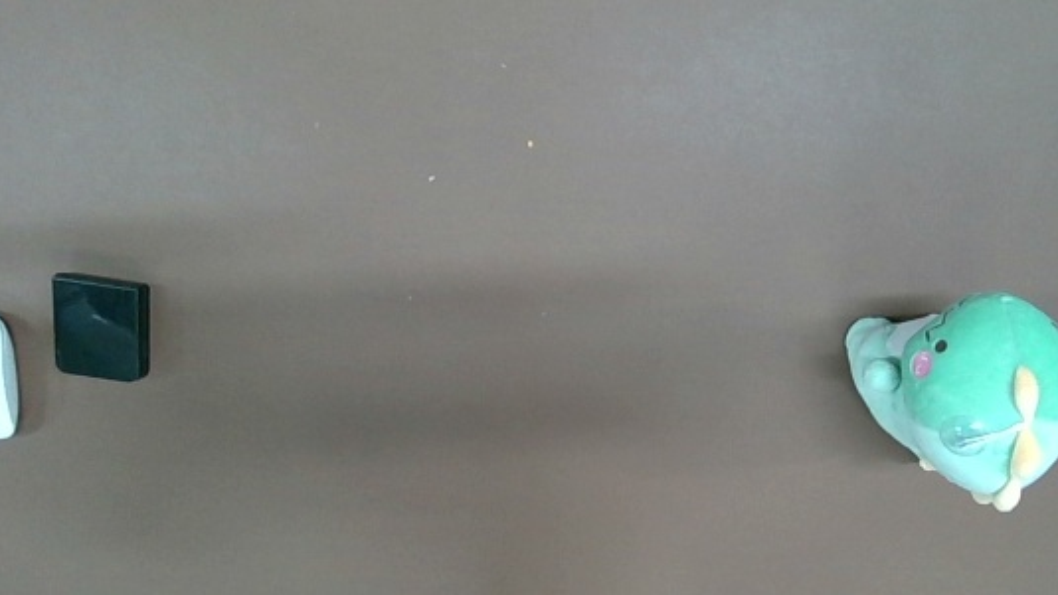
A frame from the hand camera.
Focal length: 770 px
width of the phone?
(a) 11 centimeters
(b) 8 centimeters
Answer:
b
